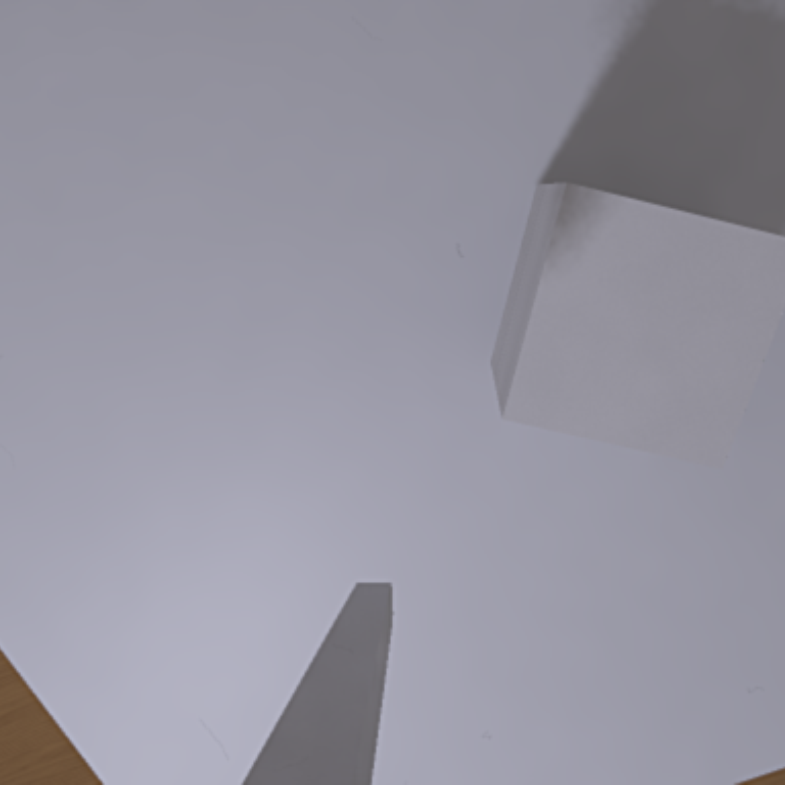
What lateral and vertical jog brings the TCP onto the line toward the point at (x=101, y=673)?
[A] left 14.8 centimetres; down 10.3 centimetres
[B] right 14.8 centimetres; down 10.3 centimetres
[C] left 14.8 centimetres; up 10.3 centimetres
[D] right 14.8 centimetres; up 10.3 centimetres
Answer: A
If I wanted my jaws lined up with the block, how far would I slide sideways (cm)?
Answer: Right 1.8 centimetres.
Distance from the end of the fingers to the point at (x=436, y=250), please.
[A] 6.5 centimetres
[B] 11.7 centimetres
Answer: B
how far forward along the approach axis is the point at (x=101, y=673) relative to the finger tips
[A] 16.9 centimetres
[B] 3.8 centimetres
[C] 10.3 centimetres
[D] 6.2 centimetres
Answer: C
